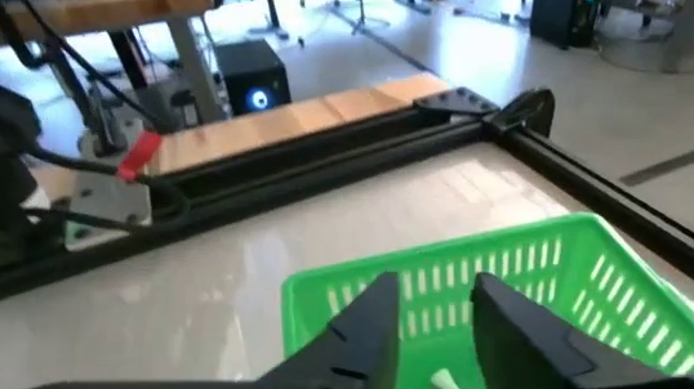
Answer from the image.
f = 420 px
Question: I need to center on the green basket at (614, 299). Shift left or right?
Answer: I'm going with right.

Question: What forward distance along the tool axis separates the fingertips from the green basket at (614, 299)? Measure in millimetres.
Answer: Around 70 mm forward.

